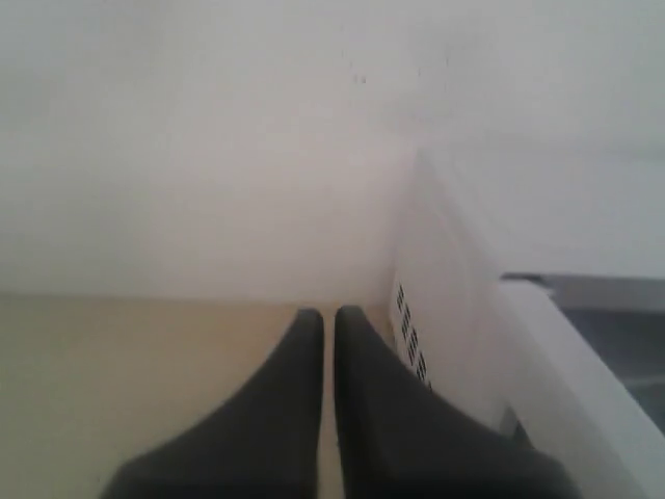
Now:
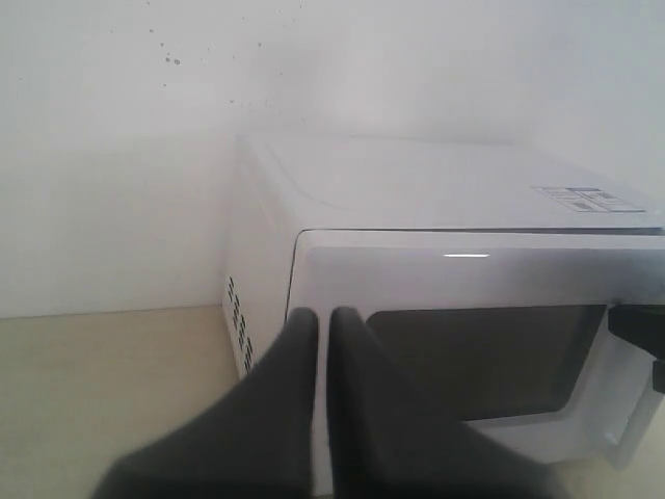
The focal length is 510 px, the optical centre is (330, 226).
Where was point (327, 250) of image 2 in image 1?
[533, 303]
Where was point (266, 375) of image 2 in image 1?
on the gripper
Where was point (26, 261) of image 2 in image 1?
[221, 247]
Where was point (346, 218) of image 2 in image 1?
[553, 264]
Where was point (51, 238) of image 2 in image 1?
[243, 229]
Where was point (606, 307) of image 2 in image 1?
out of view
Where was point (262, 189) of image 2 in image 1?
[452, 211]
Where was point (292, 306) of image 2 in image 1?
[481, 351]
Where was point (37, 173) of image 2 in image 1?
[238, 170]
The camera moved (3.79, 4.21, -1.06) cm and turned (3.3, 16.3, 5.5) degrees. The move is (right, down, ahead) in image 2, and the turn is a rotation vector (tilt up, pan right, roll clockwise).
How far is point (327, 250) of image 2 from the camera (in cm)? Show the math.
Same point in image 1: (533, 303)
Lens distortion: small
With the camera's turn undone = (533, 303) rotated by (-3.3, -16.3, -5.5) degrees = (387, 315)
Parallax in y = 315 - 250 = 65 px
Pixels from centre = 315 - 226 = 89 px
Depth = (focal length × move down - pixels from centre × move ahead) / parallax = (510 × 4.21 - 89 × (-1.06)) / 65 = (2147.1 - (-94.34)) / 65 = 2241.44 / 65 = 34.5 cm
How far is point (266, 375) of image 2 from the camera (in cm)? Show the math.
Same point in image 1: it moves with the camera, so can't triangulate
Estimated depth ≈ 8.4 cm
